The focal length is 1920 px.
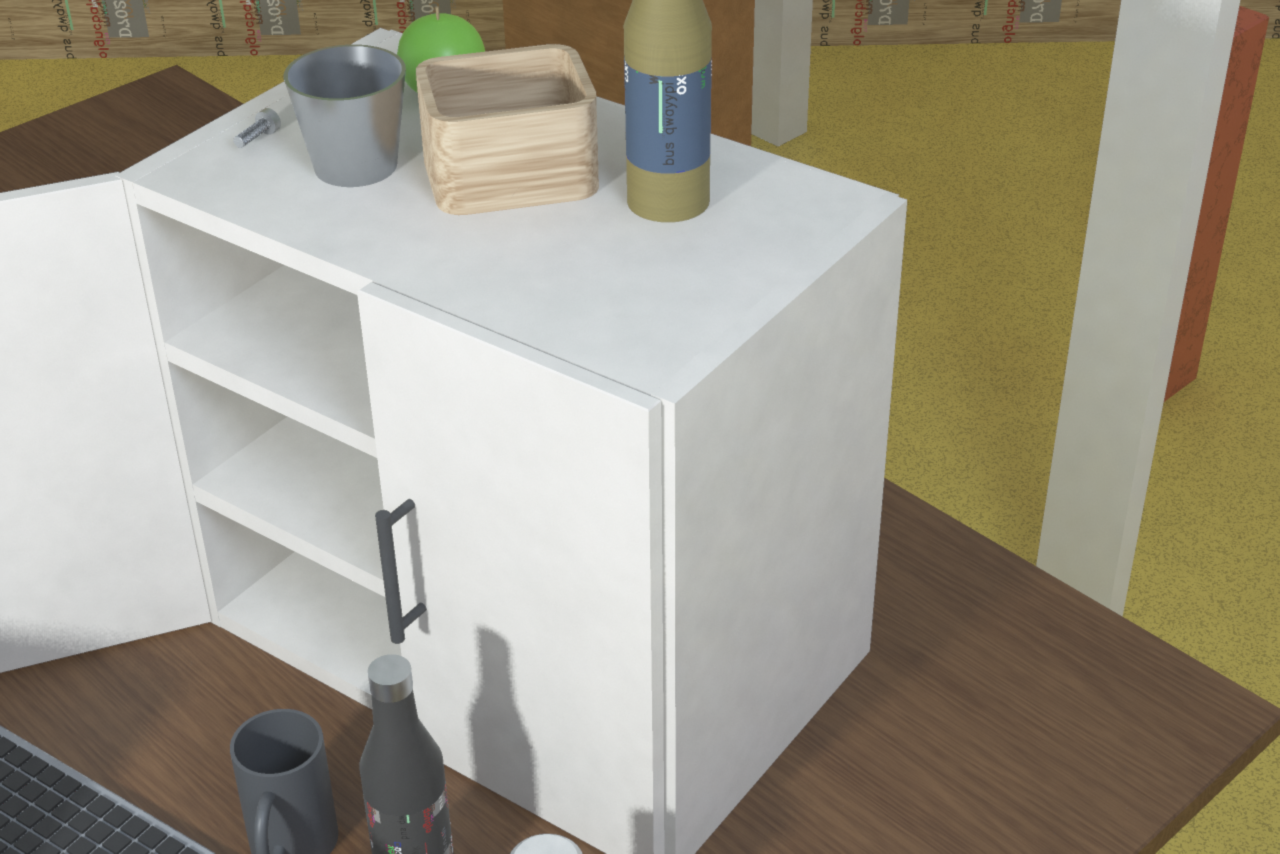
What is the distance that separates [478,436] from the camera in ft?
4.288

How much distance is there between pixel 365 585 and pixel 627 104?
44.7 cm

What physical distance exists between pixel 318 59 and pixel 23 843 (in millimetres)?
642

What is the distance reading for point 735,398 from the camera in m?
1.265

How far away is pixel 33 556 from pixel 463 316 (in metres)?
0.530

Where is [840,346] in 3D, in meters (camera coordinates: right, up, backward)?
(0.144, 0.058, -1.379)

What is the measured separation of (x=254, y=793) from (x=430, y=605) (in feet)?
0.621

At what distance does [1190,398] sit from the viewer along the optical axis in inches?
116.57

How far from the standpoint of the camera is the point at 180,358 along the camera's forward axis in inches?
59.35

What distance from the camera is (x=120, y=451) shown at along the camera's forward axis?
1562 mm

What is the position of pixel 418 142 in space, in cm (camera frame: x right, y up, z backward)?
(-16.9, 21.7, -146.4)

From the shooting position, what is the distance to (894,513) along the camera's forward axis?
5.929ft

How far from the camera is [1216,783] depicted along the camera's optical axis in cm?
154.9

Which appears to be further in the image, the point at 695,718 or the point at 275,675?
the point at 275,675

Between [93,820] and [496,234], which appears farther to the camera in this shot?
[93,820]

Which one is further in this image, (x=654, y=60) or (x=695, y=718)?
(x=695, y=718)

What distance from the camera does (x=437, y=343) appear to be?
1281 millimetres
